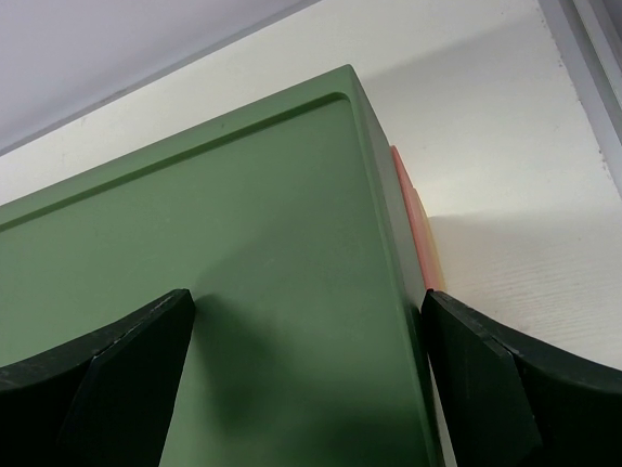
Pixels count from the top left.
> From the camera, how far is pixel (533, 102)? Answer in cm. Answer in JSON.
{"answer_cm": 33.3}
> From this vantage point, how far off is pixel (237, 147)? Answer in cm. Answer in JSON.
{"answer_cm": 15.6}
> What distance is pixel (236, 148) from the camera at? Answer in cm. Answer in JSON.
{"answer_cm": 15.6}
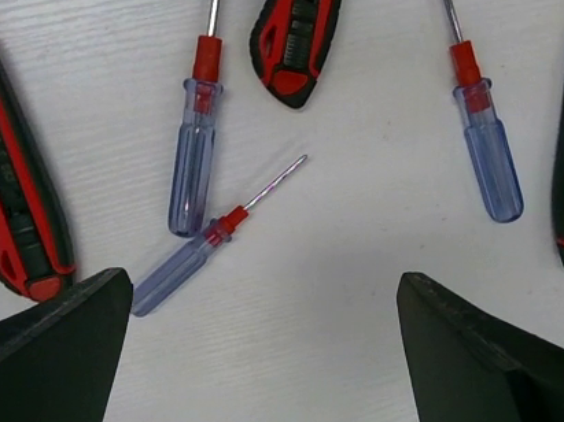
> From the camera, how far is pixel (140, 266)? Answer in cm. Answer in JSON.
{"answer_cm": 29.5}
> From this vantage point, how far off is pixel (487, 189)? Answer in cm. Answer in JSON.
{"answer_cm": 29.9}
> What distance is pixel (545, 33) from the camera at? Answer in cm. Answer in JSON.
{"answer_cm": 29.5}
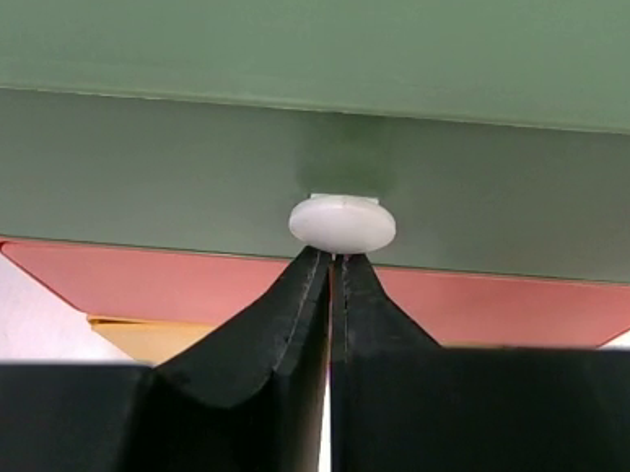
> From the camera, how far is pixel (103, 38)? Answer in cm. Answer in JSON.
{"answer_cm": 10.9}
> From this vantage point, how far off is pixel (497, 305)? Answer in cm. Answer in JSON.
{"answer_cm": 17.8}
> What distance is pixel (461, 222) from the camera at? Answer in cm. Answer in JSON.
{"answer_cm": 12.9}
